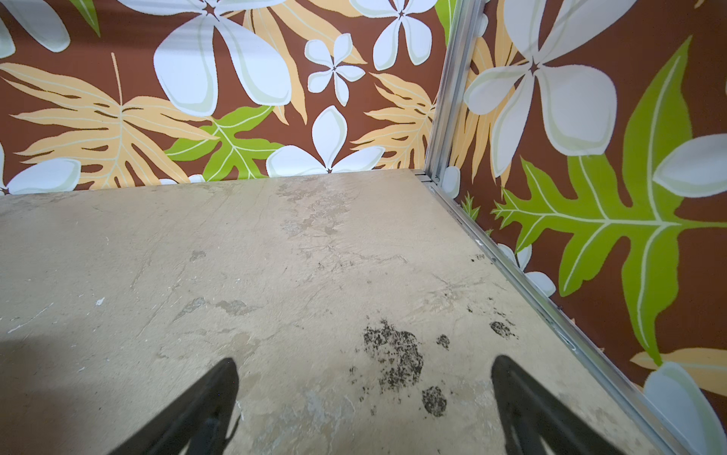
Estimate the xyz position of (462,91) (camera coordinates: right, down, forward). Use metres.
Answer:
(0.180, -0.228, 0.459)

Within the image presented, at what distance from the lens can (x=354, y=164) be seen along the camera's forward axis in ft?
1.698

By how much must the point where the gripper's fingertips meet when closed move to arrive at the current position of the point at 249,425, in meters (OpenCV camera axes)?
(-0.076, 0.075, 0.077)

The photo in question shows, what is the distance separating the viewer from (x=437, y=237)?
34.1cm

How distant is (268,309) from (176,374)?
3.06 inches

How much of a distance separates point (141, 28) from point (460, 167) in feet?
1.727

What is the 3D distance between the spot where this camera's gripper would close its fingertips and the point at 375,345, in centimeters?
13.4

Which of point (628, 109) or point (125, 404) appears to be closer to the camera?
point (125, 404)

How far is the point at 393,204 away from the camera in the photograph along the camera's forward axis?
0.399 meters

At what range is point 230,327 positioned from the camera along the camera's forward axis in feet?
0.738

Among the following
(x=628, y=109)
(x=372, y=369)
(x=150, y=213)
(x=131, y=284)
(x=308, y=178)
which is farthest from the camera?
(x=308, y=178)

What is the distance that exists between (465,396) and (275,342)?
156 mm

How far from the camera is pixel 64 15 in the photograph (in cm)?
31.4

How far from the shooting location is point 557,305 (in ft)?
1.060

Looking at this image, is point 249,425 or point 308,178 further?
point 308,178

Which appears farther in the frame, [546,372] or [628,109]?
[628,109]

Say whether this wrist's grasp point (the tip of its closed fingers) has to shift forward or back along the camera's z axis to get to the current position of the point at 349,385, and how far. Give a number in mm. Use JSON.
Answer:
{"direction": "forward", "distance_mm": 100}

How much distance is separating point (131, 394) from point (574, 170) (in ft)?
1.471

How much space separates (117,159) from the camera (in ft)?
1.351

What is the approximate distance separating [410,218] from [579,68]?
24.0 cm

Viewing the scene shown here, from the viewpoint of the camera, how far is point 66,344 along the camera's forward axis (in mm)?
206

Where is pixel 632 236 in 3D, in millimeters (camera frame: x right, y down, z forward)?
(254, 9, 239)

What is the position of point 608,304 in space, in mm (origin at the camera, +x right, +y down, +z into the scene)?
(257, 76, 266)

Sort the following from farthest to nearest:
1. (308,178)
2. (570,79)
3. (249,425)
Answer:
1. (308,178)
2. (570,79)
3. (249,425)

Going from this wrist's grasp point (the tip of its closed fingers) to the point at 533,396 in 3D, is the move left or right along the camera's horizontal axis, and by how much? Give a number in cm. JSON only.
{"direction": "right", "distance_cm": 4.7}

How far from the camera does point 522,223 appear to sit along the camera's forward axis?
363 millimetres

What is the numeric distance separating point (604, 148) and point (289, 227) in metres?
0.358
